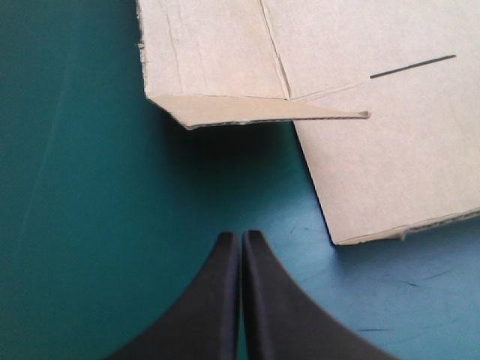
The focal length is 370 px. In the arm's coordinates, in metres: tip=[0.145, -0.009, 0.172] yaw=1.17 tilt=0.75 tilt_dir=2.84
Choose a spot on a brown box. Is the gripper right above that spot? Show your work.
Brown box: pixel (390, 157)
Where the gripper would land: (257, 281)
Gap right in the image ≈ 0.084 m
Gap up in the image ≈ 0.069 m
Image right, in the arm's axes = (cos(yaw), sin(yaw)) = (cos(1.17), sin(1.17)) = (0.390, 0.921)
Image up, in the arm's axes = (-sin(yaw), cos(yaw)) = (-0.921, 0.390)
Move = gap right * image right + gap up * image up = 0.084 * (0.390, 0.921) + 0.069 * (-0.921, 0.390) = (-0.031, 0.104) m
Goal = tip + move = (0.145, -0.009) + (-0.031, 0.104) = (0.114, 0.095) m
Distance to move = sqrt((-0.031)^2 + 0.104^2) = 0.109 m
Lined up (within 0.02 m)? 0.109 >= 0.02, so no
